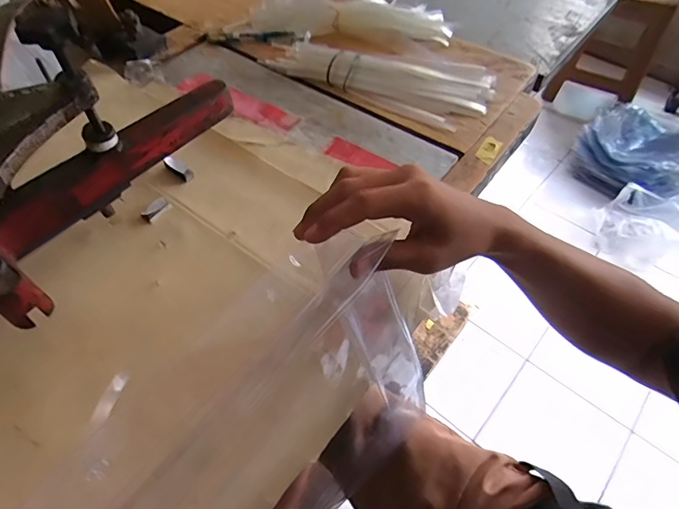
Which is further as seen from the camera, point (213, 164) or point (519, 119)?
point (519, 119)

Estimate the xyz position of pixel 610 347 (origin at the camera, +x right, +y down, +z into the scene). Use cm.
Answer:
(24.3, 8.4, 39.0)

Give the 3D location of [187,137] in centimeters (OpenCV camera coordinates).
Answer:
(-14.3, -10.9, 40.7)

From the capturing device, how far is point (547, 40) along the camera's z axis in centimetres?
68.0

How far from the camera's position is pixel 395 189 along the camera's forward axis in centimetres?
27.7

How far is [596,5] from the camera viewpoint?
0.763 m

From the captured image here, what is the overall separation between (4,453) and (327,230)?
258mm

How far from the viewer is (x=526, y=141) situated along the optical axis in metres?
2.053

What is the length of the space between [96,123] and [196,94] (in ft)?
0.333

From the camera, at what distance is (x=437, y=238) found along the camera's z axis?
29.4 cm

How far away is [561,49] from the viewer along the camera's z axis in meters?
0.675

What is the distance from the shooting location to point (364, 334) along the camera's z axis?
34.6cm

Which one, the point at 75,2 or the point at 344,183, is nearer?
the point at 344,183

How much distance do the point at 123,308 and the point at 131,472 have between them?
0.131 metres

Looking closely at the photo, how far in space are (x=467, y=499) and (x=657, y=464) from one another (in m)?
1.157

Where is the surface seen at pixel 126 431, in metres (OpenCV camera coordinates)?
(-0.140, 0.116, 0.286)

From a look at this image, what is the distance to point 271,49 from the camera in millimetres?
621

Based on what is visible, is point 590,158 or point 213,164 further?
point 590,158

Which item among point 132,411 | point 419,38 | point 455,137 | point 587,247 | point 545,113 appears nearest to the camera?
point 132,411

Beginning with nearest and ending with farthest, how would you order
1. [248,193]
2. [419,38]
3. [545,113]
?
1. [248,193]
2. [419,38]
3. [545,113]

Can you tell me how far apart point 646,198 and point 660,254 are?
219 millimetres

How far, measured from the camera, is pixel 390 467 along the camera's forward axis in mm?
467

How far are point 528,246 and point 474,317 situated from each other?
115.8 centimetres
